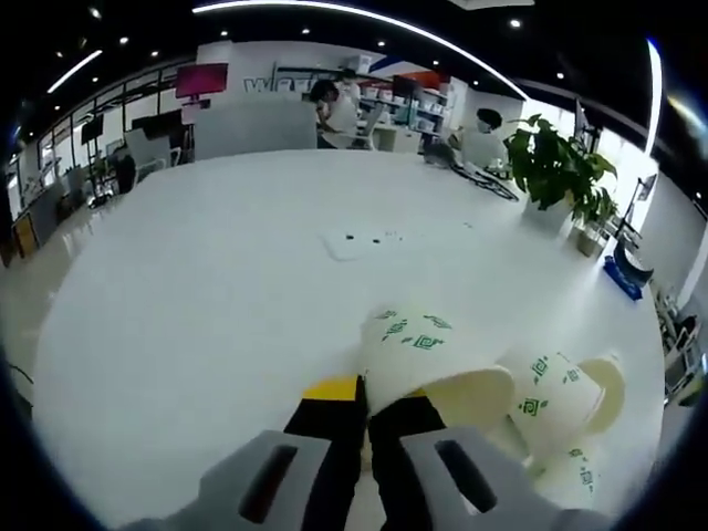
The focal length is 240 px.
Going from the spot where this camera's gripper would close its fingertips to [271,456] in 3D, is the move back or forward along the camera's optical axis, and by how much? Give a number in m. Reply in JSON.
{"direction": "back", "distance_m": 0.078}

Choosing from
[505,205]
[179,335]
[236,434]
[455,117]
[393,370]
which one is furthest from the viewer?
[455,117]

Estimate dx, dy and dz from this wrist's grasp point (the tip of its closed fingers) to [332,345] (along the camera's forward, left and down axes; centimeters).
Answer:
(5.2, 1.9, 1.4)

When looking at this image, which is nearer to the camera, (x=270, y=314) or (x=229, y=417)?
(x=229, y=417)

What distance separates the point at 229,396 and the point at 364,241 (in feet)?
0.771

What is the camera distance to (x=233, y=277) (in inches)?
8.61

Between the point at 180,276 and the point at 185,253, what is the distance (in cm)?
4.4

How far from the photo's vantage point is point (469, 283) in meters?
0.262

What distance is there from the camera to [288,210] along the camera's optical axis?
0.348 m

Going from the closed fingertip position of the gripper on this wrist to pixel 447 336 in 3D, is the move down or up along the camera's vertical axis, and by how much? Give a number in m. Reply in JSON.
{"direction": "up", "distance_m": 0.019}

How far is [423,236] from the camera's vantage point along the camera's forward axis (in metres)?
0.338

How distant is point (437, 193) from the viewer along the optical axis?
0.527 meters

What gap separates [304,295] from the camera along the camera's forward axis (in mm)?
214

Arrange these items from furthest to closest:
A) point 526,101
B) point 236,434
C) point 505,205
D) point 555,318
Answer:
point 526,101 > point 505,205 > point 555,318 > point 236,434

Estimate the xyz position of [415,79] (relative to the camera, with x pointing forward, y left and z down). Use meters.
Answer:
(4.108, -1.291, -4.348)

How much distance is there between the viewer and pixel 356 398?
0.082 m

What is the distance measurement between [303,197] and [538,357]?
40.1 centimetres

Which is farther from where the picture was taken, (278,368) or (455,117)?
(455,117)

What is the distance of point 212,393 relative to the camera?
0.406 ft

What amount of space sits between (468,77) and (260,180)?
649.6 centimetres

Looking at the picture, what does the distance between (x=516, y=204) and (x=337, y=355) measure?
0.744 meters

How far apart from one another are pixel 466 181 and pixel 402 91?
3524 millimetres

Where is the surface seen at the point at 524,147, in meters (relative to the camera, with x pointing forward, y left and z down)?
(0.447, -0.434, -0.308)

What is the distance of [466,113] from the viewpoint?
485.6 cm

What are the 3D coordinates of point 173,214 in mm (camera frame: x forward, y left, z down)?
(309, 331, -89)

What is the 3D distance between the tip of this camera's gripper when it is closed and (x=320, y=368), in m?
0.051

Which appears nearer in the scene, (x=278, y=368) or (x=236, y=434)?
(x=236, y=434)
